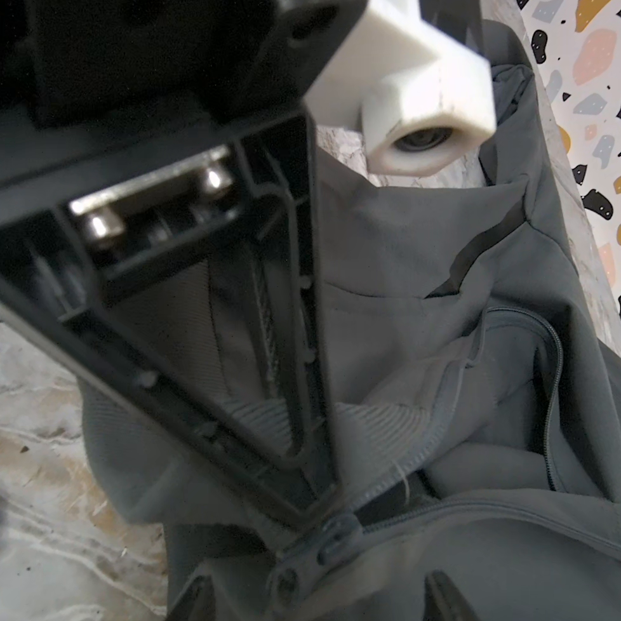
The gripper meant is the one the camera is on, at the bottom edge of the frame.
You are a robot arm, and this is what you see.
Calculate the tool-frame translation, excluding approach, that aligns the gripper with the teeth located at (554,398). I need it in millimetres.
right: 183 mm, down: 90 mm
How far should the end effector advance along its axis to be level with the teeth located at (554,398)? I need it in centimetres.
21.6 cm
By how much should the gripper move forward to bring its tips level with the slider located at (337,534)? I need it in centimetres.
0.9 cm
